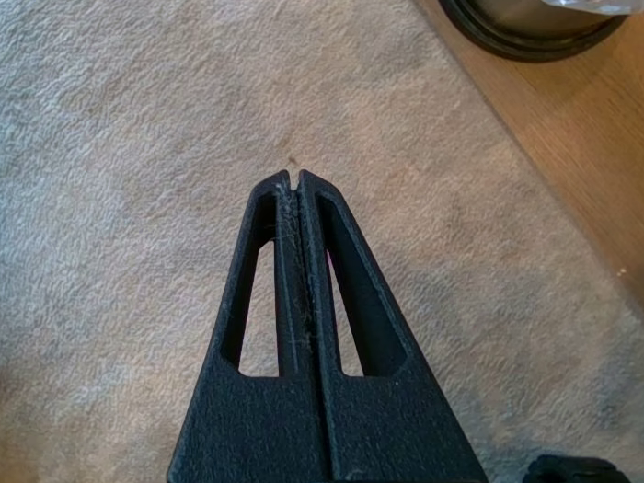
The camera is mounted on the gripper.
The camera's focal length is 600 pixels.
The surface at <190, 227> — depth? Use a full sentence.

The distance from the camera to the surface at <190, 227> is 623 millimetres.

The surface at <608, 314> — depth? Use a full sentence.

The distance from the camera to the surface at <608, 314> is 691 millimetres.

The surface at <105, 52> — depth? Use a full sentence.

The distance from the camera to the surface at <105, 52> is 606 millimetres.

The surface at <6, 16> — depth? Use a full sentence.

The distance from the camera to the surface at <6, 16> is 589 millimetres.

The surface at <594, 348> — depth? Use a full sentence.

The distance from the camera to the surface at <594, 348> is 689 millimetres.

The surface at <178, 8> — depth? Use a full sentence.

The distance from the camera to the surface at <178, 8> is 617 millimetres.

